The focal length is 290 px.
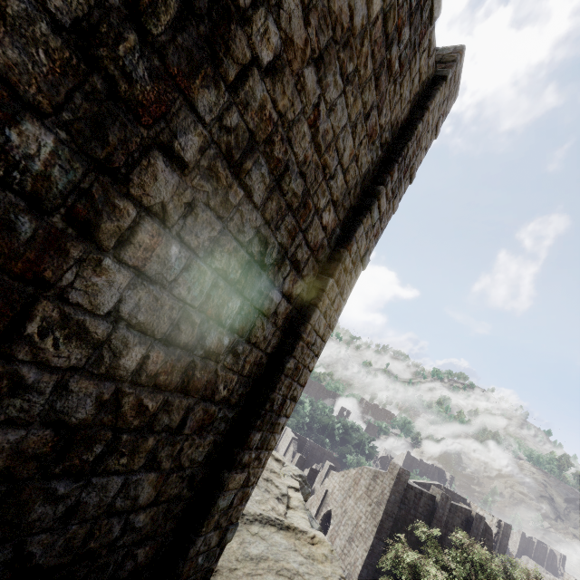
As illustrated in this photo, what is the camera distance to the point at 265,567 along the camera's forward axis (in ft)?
20.0

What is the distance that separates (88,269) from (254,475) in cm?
476

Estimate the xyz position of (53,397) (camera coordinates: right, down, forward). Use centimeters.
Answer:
(-191, 87, 235)

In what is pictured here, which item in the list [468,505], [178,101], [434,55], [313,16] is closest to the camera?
[178,101]

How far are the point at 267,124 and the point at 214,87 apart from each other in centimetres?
80

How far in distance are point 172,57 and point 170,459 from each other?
4.31 metres

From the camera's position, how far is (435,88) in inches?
268

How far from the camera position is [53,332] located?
2203 millimetres

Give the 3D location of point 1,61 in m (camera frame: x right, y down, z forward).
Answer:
(-1.58, -1.25, 1.59)

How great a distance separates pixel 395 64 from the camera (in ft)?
17.3

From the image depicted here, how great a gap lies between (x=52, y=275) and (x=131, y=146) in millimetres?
1130

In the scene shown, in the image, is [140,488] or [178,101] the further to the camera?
[140,488]

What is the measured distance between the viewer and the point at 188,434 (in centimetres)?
387

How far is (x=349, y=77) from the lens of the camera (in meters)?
4.29

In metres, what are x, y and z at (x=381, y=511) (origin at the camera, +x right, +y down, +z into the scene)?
(7.96, 19.38, 25.36)

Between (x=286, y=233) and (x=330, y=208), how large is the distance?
4.25 ft

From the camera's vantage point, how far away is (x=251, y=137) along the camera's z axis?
3178mm

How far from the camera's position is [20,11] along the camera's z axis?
1588mm

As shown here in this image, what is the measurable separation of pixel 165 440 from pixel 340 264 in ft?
13.1

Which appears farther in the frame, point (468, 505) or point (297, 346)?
point (468, 505)

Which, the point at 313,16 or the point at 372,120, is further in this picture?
the point at 372,120

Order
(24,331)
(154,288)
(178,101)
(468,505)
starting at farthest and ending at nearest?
(468,505) > (154,288) > (178,101) > (24,331)

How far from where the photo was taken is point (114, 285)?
8.09ft
